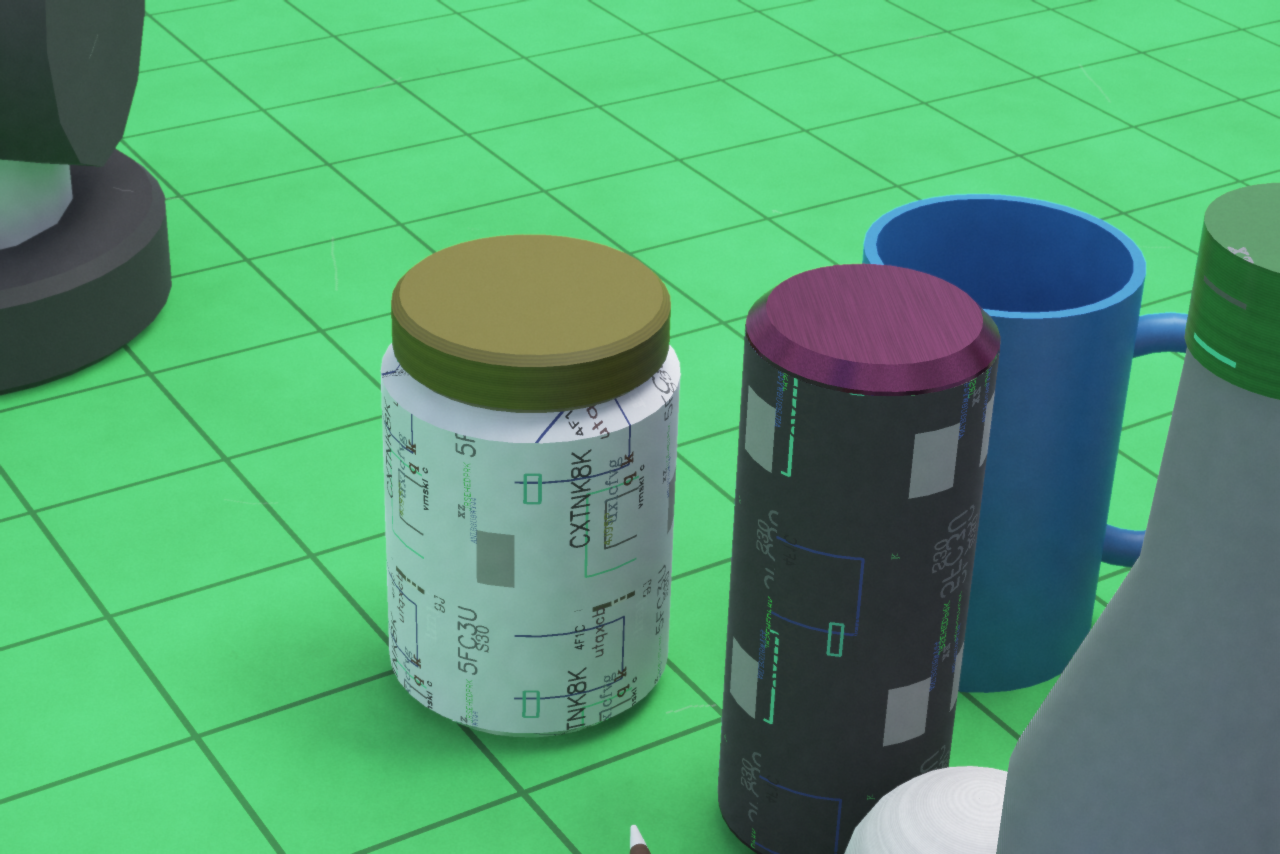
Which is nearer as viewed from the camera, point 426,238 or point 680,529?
point 680,529

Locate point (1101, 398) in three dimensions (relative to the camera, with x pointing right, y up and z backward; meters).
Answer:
(0.111, 0.007, -0.560)

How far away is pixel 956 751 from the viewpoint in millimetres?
573

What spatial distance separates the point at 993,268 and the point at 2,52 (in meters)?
0.284

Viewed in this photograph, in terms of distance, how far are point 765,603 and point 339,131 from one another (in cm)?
44.2

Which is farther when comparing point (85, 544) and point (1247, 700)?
point (85, 544)

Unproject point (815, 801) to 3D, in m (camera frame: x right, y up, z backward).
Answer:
(0.039, -0.083, -0.516)

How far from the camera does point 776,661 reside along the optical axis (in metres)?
0.503

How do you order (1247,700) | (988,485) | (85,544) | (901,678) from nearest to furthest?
(1247,700) → (901,678) → (988,485) → (85,544)

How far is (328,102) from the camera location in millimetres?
913

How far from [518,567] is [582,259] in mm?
76

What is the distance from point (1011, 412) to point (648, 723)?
0.119m

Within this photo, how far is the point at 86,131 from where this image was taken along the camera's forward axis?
698 mm

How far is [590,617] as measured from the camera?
0.551 m

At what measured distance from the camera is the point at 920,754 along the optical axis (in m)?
0.516

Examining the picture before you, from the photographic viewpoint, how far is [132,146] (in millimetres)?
872

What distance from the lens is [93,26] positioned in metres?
0.699
